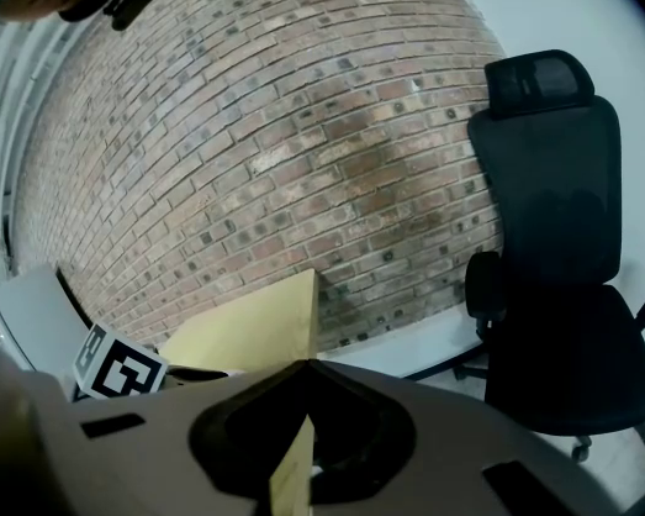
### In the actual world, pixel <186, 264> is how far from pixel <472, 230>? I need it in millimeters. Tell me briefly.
The Euclidean distance from pixel <186, 264> to pixel <472, 230> measures 1054 mm.

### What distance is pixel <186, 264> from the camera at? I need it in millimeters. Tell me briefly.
Along the camera's viewing axis, pixel <186, 264> is 593 mm out.

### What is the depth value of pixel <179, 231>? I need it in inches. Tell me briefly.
The camera is separated from pixel <179, 231> by 21.6 in.

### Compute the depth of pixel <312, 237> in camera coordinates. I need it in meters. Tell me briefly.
From where the picture was taken, pixel <312, 237> is about 0.575 m away.

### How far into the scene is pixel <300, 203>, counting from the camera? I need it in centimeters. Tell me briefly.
Looking through the camera, pixel <300, 203> is about 53.8 cm away.

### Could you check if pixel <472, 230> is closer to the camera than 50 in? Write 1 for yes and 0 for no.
1

